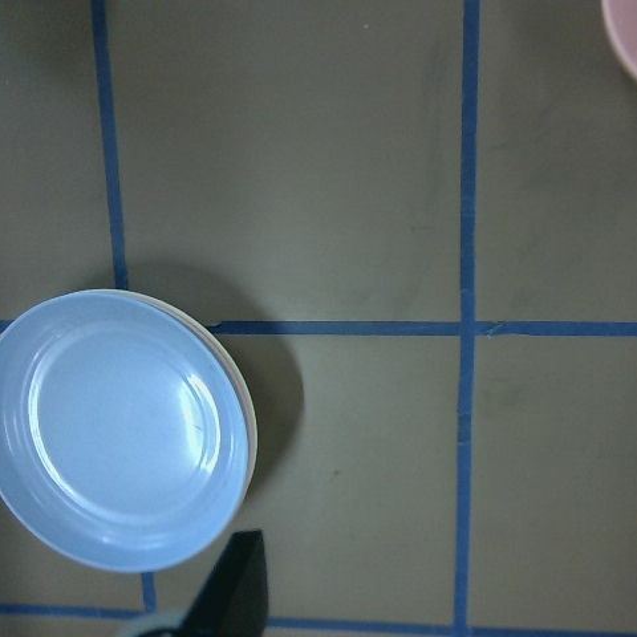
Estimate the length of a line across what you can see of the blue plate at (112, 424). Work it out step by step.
Physical span ~ 20.3 cm
Edge pixels: (13, 322), (210, 541)
Span in the image = sqrt((210 - 13)**2 + (541 - 322)**2) = 295 px
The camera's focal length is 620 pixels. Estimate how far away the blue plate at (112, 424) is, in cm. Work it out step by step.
Depth = focal length * physical span / span in the image = 620 * 20.3 / 295 = 42.7 cm
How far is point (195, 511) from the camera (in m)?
0.457
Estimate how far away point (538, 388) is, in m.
0.432
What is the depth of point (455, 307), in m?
0.427
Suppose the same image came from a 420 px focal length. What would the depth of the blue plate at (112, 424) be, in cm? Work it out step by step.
Depth = focal length * physical span / span in the image = 420 * 20.3 / 295 = 28.9 cm
